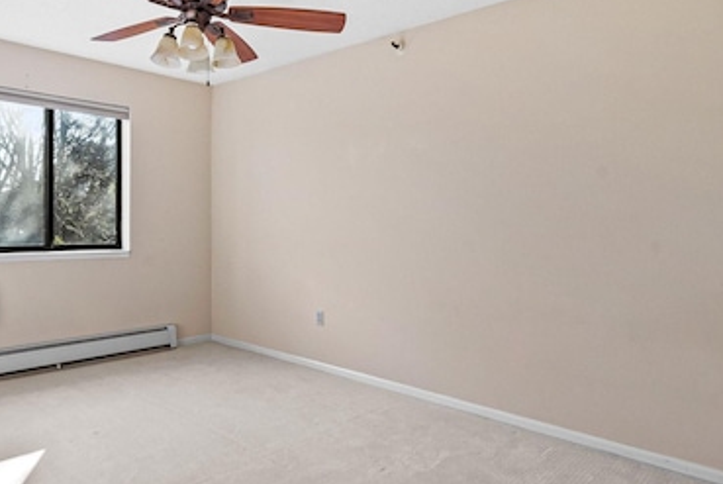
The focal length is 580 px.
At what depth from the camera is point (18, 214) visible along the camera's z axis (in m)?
3.95

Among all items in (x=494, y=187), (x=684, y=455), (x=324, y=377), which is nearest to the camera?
(x=684, y=455)

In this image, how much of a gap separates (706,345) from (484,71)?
173 cm

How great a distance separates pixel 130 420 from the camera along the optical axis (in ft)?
10.2

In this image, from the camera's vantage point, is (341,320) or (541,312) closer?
(541,312)

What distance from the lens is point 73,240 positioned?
14.1 feet

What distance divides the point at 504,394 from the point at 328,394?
41.4 inches

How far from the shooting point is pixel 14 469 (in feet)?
8.01

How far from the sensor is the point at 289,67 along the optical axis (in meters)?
4.40

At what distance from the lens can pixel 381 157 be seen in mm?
3870

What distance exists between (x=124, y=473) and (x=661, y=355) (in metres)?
2.46

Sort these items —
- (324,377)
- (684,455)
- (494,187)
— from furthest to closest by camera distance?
(324,377), (494,187), (684,455)

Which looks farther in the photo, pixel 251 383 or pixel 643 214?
pixel 251 383

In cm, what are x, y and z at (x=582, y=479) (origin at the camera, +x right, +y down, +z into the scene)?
(93, 101, 269)

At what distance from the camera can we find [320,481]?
2.51 m

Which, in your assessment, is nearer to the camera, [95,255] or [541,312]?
[541,312]

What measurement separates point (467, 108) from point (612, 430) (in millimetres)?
1828

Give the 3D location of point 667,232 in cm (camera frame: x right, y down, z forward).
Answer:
(136, -5, 282)

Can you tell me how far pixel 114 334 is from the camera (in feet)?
14.4

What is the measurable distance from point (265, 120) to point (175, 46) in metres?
2.09

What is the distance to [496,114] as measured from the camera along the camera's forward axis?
3.34m

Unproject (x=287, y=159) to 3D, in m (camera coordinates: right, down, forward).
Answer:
(-0.59, -0.64, 4.45)

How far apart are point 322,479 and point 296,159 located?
2.50 m
